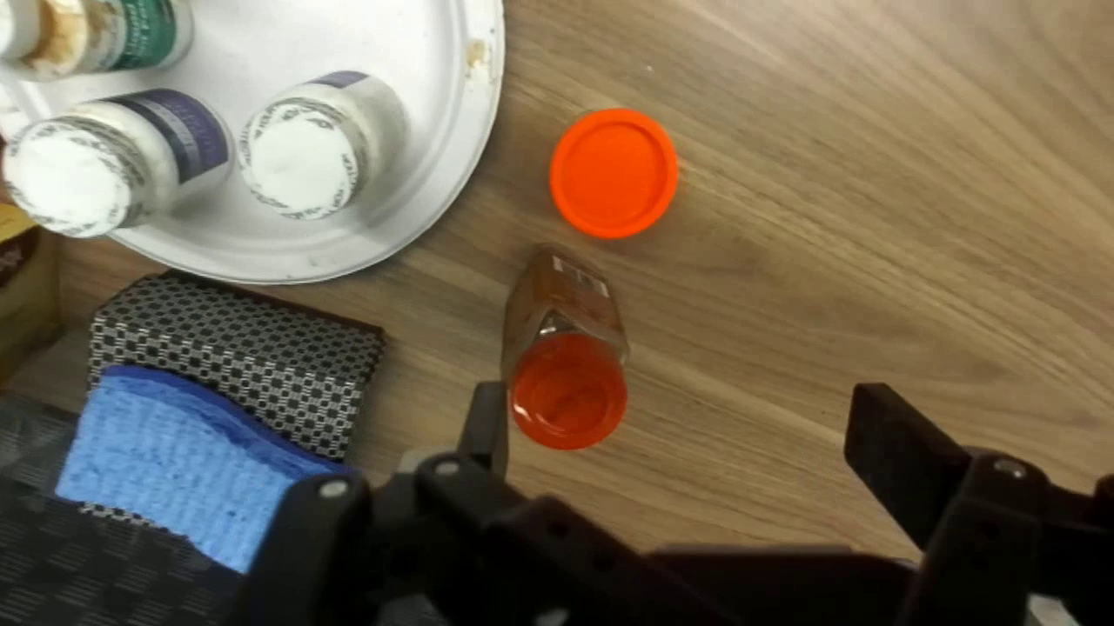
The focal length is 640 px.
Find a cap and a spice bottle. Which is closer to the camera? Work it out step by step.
Cap: pixel (613, 168), depth ≈ 25.6 cm
Spice bottle: pixel (567, 349), depth ≈ 22.9 cm
Depths: 22.9 < 25.6
Closer: spice bottle
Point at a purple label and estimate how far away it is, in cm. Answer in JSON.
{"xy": [184, 120], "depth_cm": 25.7}
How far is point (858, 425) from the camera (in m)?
0.15
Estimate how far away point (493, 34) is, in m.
0.26
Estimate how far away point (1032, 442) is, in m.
0.39
